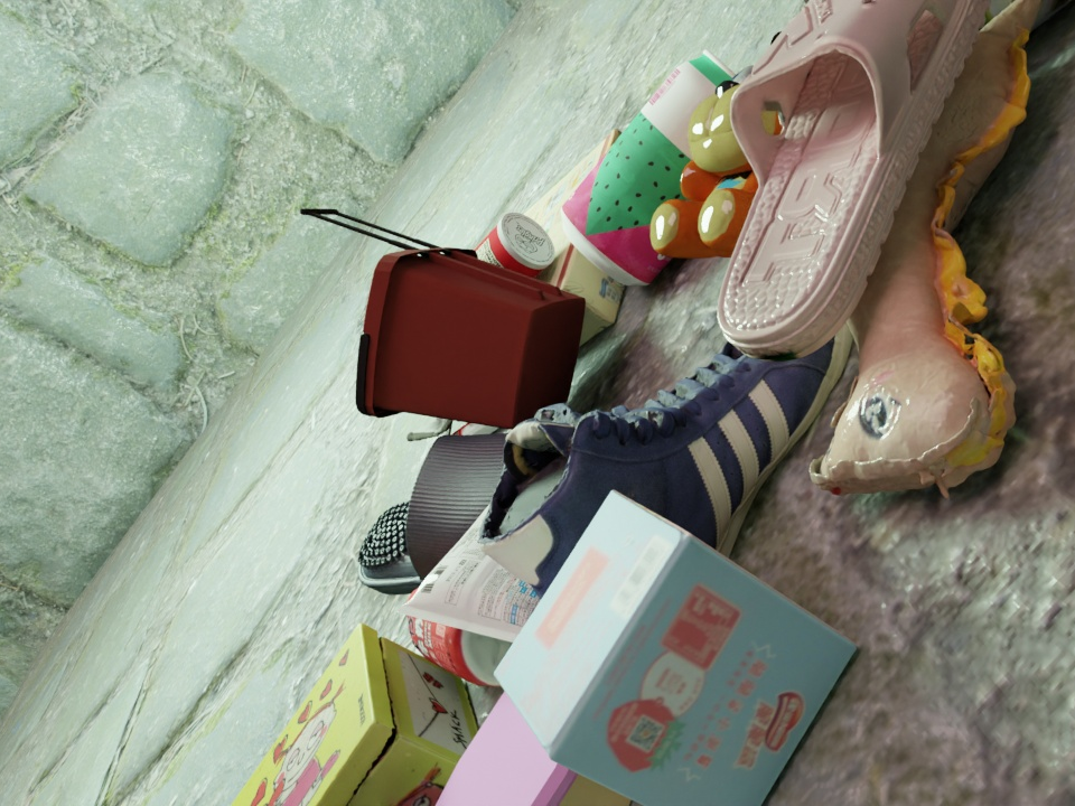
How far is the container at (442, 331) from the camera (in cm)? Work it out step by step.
Endpoints: (302, 213), (566, 292)
Real size: about 20.0 cm
Size in the image = sqrt((566 - 302)^2 + (292 - 213)^2) = 276 px
Focal length: about 1030 px
Depth = focal length * real size / size in the image = 1030 * 20.0 / 276 = 74.6 cm
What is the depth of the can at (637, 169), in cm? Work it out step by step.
Endpoints: (730, 74), (584, 256)
Real size: about 17.3 cm
Size in the image = sqrt((730 - 584)^2 + (256 - 74)^2) = 233 px
Depth = focal length * real size / size in the image = 1030 * 17.3 / 233 = 76.5 cm
